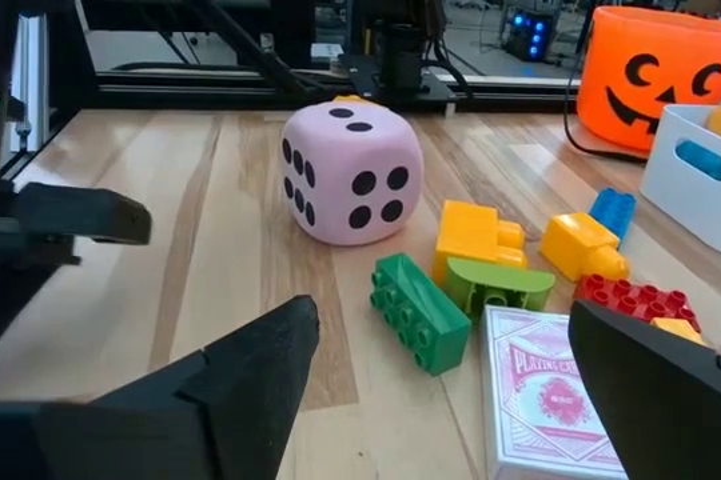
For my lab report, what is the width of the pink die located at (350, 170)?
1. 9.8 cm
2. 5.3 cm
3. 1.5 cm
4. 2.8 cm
1
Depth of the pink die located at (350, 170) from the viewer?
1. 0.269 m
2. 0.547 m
1
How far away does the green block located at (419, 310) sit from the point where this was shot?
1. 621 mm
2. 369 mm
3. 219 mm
3
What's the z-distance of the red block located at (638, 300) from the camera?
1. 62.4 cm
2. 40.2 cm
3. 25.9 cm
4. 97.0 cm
3
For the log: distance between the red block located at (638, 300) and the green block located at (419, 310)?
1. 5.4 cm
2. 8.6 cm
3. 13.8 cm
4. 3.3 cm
3
